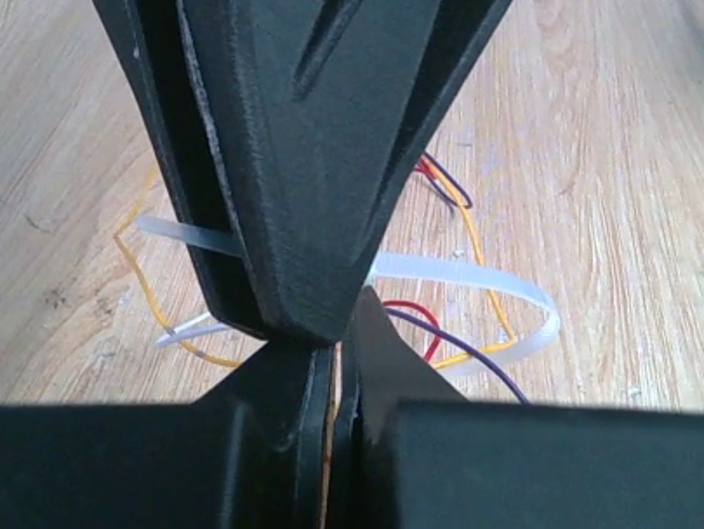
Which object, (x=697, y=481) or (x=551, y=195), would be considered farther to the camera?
(x=551, y=195)

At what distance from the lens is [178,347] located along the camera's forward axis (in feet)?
0.875

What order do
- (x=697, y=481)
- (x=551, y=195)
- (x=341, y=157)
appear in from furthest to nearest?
(x=551, y=195)
(x=341, y=157)
(x=697, y=481)

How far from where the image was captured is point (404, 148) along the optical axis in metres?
0.109

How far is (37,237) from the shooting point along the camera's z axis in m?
0.291

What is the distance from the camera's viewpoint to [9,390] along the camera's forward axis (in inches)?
9.75

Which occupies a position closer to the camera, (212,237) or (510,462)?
(510,462)

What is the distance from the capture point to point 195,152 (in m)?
0.106

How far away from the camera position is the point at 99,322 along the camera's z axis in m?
0.269

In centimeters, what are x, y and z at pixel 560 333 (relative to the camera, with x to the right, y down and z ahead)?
(8.7, 2.8, 28.9)

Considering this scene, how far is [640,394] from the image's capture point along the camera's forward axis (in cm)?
27.5

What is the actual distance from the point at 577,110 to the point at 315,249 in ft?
1.067

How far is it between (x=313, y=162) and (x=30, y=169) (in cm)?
26.4

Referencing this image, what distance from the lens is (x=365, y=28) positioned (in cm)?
10.4

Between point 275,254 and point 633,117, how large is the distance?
1.136 ft

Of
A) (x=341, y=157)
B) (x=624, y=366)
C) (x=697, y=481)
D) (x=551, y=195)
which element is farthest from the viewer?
(x=551, y=195)

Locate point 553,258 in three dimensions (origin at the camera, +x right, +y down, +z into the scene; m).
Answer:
(0.092, -0.003, 0.314)

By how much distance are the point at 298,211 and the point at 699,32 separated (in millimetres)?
450

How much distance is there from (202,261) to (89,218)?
0.215 meters

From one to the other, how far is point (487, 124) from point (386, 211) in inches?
10.91

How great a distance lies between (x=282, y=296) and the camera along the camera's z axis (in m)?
0.096

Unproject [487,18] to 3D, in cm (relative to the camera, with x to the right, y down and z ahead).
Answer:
(2.2, -4.1, 11.1)

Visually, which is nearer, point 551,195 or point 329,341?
point 329,341
